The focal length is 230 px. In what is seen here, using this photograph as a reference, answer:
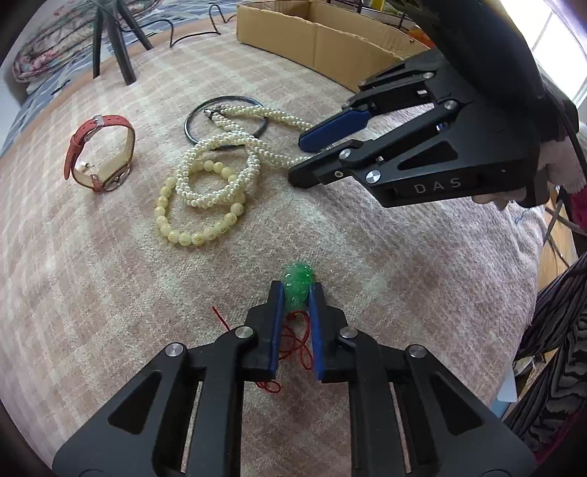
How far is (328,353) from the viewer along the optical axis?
69mm

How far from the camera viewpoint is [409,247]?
0.459 ft

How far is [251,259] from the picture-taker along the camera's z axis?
0.124 meters

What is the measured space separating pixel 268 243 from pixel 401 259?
0.282 feet

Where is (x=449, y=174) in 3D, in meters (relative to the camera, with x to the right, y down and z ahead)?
(0.057, -0.021, 0.067)

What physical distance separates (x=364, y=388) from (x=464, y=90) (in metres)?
0.129

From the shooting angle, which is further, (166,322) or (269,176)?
(269,176)

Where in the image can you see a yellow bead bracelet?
(198, 239)

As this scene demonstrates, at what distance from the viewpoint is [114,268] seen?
0.108 meters

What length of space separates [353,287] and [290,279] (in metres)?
0.038

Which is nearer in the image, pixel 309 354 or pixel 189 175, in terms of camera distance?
pixel 309 354

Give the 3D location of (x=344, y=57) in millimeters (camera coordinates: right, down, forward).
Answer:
(49, -172, 171)

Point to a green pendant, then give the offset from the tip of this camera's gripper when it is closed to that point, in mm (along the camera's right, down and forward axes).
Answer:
(298, 279), offset (2, -10, -15)

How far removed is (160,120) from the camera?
6.29 inches

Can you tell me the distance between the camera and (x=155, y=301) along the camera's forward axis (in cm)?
10.6

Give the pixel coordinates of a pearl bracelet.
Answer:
(217, 198)

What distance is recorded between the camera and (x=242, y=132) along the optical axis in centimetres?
15.1

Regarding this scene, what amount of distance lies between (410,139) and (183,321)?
0.475 ft

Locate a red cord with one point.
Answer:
(294, 338)

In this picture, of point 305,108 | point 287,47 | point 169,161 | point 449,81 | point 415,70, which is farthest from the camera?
point 287,47

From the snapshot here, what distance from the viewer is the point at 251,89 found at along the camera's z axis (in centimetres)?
18.6
